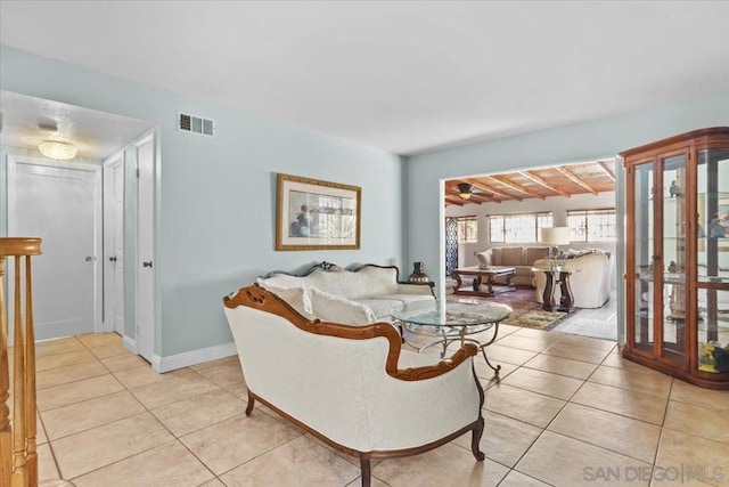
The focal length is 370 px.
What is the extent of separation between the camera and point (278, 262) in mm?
4059

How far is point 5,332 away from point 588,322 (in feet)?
18.8

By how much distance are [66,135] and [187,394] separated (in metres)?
2.74

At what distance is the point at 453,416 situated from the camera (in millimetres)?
1791

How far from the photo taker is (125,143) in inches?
151

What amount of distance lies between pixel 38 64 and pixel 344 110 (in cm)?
241

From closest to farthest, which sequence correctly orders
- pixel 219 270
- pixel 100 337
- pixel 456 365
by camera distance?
pixel 456 365
pixel 219 270
pixel 100 337

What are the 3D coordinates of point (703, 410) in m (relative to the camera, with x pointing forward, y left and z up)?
(2.44, -2.26, -1.11)

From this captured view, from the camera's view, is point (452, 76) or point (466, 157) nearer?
point (452, 76)

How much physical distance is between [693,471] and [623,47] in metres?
2.58

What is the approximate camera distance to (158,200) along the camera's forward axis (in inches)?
127

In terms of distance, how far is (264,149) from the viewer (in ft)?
13.0

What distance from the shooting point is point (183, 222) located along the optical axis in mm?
3324

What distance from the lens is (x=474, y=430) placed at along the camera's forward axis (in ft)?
6.26

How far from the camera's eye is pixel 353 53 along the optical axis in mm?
2594

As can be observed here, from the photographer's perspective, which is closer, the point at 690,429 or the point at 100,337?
the point at 690,429

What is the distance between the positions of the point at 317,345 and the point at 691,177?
3262 mm

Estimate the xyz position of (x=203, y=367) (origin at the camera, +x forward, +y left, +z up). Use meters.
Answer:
(3.34, 1.47, -1.13)

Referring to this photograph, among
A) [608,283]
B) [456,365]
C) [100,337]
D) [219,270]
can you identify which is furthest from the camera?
[608,283]

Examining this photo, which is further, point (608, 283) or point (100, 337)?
point (608, 283)

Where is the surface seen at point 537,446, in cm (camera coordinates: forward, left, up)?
(203, -96, -112)

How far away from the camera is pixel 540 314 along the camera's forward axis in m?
5.52

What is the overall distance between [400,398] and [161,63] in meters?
2.88
